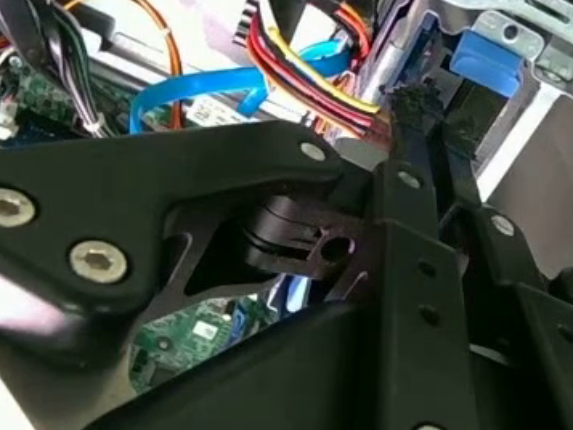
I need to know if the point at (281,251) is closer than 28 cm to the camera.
Yes.
